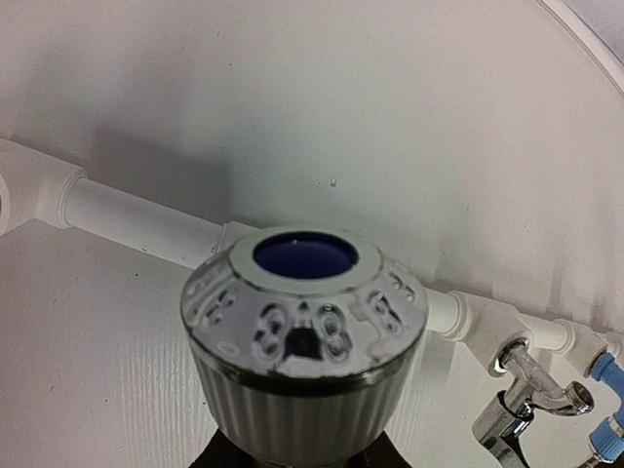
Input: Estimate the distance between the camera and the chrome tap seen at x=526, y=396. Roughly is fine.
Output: 0.14 metres
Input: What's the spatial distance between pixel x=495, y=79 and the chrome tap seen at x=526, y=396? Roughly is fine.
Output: 0.26 metres
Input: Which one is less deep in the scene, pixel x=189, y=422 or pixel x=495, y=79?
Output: pixel x=189, y=422
